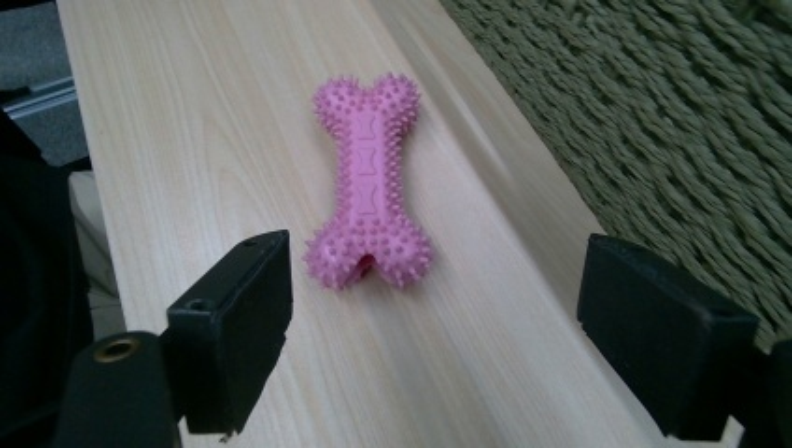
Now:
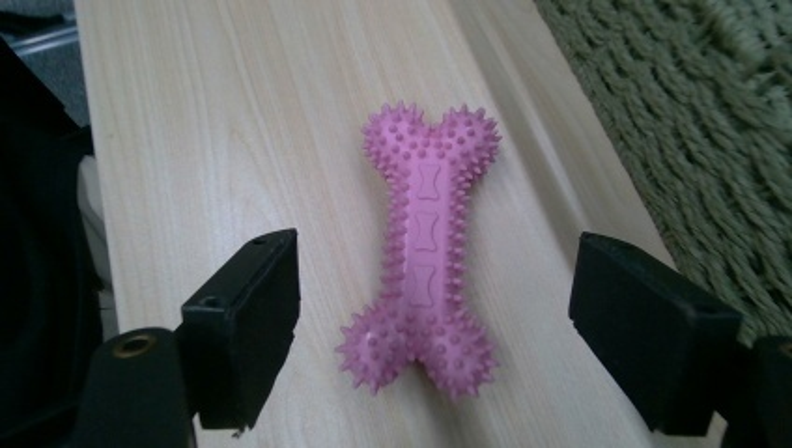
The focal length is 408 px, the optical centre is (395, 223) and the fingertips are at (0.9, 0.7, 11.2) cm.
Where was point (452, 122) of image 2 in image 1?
[381, 83]
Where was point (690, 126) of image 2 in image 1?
[551, 63]
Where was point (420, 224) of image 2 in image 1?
[361, 156]
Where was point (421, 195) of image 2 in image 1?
[360, 136]
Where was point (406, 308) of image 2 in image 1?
[355, 216]
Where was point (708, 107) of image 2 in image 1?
[556, 44]
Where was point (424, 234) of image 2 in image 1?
[365, 163]
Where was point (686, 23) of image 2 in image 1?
out of view
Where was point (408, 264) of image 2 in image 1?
[354, 185]
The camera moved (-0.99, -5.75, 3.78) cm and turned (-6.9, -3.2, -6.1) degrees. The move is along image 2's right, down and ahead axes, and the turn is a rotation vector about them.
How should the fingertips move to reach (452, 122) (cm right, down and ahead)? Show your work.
In image 1: (381, 83)
Lens distortion: small
Corrected for the turn = (381, 83) rotated by (6.9, 3.2, 6.1) degrees = (422, 26)
Shift in y = 26 - 122 = -96 px
Pixels from centre = 26 - 223 = -197 px
Depth = (focal length · move down - pixels from centre · move ahead) / shift = (408 · (-5.75) - (-197) · 3.78) / (-96) = (-2346 - (-744.66)) / (-96) = -1601.34 / (-96) = 16.7 cm
Right of the camera = (x - centre x) · depth / focal length = (452 - 395) · 16.7 / 408 = 2.3 cm
Down from the camera = (y - centre y) · depth / focal length = (122 - 223) · 16.7 / 408 = -4.1 cm
Offset = (right, down, depth) - fingertips = (2.3, -4.1, 16.7) - (0.9, 0.7, 11.2) = (1.4, -4.8, 5.5) cm
If I closed now, would that point be between the fingertips? no
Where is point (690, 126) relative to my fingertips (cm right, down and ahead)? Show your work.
In image 1: (551, 63)
Lens distortion: small
Corrected for the turn = (551, 63) rotated by (6.9, 3.2, 6.1) degrees = (608, 19)
Shift in y = 19 - 126 = -107 px
Pixels from centre = 19 - 223 = -204 px
Depth = (focal length · move down - pixels from centre · move ahead) / shift = (408 · (-5.75) - (-204) · 3.78) / (-107) = (-2346 - (-771.12)) / (-107) = -1574.88 / (-107) = 14.7 cm
Right of the camera = (x - centre x) · depth / focal length = (690 - 395) · 14.7 / 408 = 10.6 cm
Down from the camera = (y - centre y) · depth / focal length = (126 - 223) · 14.7 / 408 = -3.5 cm
Offset = (right, down, depth) - fingertips = (10.6, -3.5, 14.7) - (0.9, 0.7, 11.2) = (9.7, -4.2, 3.5) cm
If I closed now, would that point be between the fingertips? no
